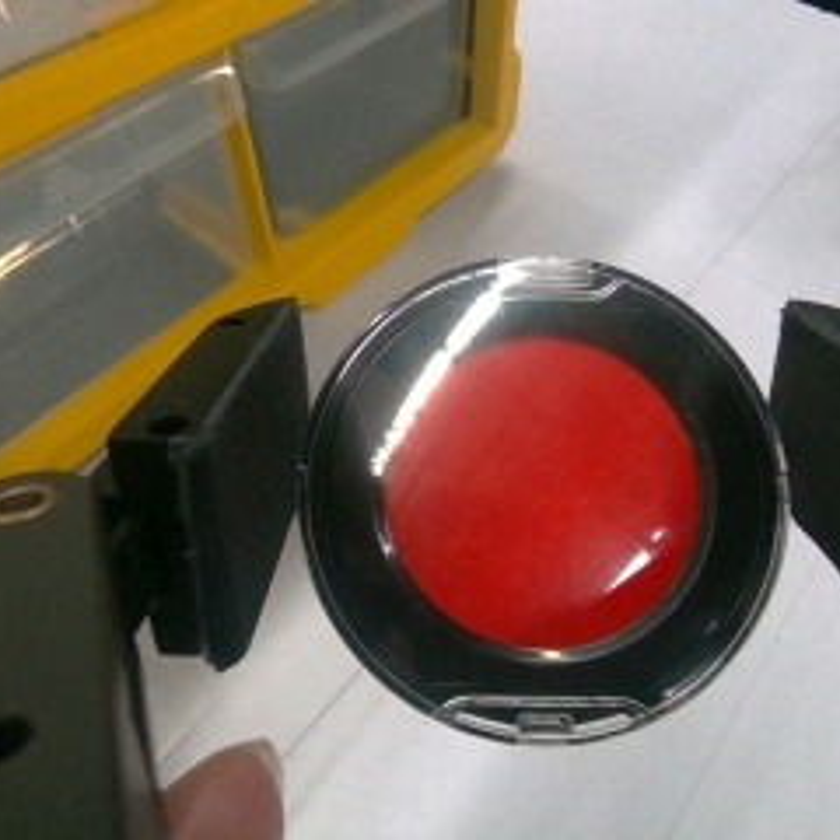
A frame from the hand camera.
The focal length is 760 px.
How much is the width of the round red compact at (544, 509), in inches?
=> The round red compact at (544, 509) is approximately 2.2 inches in width.
